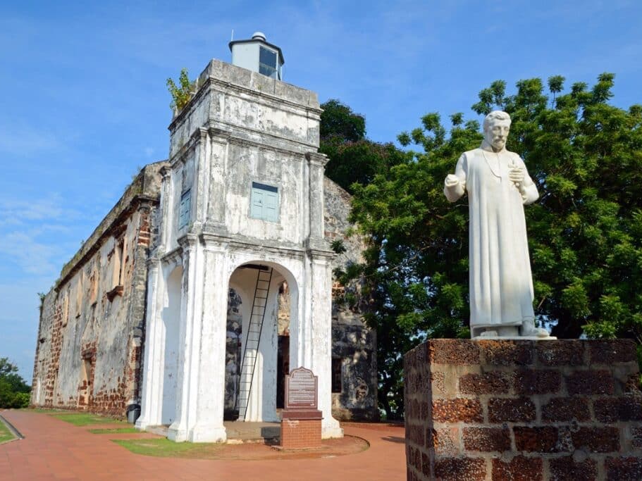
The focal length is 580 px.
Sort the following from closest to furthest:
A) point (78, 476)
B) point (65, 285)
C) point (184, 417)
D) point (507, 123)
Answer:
point (507, 123), point (78, 476), point (184, 417), point (65, 285)

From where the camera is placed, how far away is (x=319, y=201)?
41.7 ft

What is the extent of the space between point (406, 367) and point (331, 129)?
24.0 metres

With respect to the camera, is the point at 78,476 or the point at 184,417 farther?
the point at 184,417

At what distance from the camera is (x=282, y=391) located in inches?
654

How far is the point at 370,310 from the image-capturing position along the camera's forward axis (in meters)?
16.4

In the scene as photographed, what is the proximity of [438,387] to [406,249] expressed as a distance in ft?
32.8

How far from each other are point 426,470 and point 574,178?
907cm

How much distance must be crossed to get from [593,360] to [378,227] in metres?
8.94

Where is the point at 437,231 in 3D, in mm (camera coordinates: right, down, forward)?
(2624, -206, 12934)

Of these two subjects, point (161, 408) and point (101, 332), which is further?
point (101, 332)

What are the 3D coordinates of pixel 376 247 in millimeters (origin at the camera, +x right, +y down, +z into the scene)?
(1358, 171, 14093)

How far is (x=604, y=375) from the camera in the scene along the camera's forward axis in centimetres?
402

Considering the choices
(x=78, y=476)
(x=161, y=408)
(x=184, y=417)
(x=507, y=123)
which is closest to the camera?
(x=507, y=123)

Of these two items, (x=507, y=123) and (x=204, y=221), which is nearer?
(x=507, y=123)

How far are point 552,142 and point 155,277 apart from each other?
28.8ft

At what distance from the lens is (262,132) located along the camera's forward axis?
12442mm

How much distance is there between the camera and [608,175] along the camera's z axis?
37.6ft

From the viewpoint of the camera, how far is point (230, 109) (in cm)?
1217

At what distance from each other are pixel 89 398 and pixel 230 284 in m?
7.81

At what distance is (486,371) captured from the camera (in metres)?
3.97

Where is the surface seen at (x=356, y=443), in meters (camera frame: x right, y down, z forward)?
(0.65, 3.73, 10.63)

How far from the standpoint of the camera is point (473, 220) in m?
4.67
